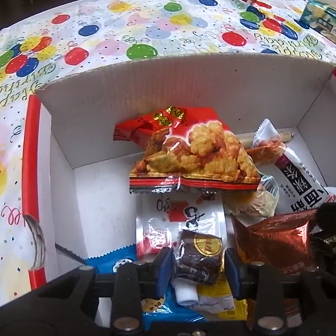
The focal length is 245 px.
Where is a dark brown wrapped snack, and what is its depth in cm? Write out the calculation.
Position in the image: (200, 256)
Opposite edges: (195, 282), (204, 234)
Apparent size = √((204 − 195)² + (282 − 234)²) = 49 px
Real size ≈ 3.2 cm
Depth = focal length × real size ÷ apparent size = 245 × 3.2 ÷ 49 = 16.0 cm
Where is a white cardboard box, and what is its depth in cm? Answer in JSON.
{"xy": [204, 68], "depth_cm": 17.4}
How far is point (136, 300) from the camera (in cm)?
7.3
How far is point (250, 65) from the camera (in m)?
0.183
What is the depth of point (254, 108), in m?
0.237
